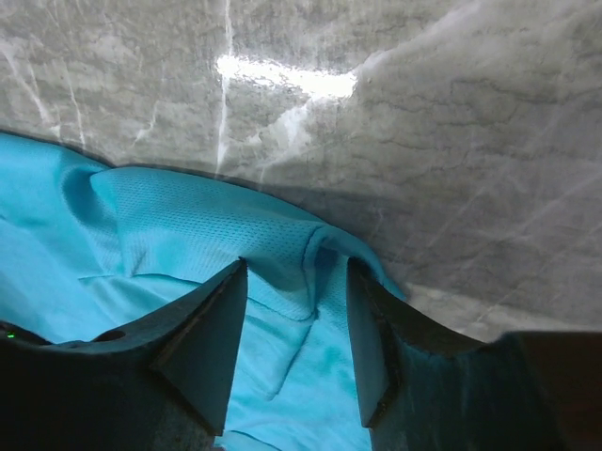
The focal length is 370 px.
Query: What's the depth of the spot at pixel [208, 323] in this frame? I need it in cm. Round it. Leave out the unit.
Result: 9
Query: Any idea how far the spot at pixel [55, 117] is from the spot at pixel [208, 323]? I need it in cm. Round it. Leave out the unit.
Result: 15
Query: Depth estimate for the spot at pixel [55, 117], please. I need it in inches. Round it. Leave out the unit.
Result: 7
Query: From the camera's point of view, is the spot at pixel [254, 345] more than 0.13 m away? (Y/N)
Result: Y
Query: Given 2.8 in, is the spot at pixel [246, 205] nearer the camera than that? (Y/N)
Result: N
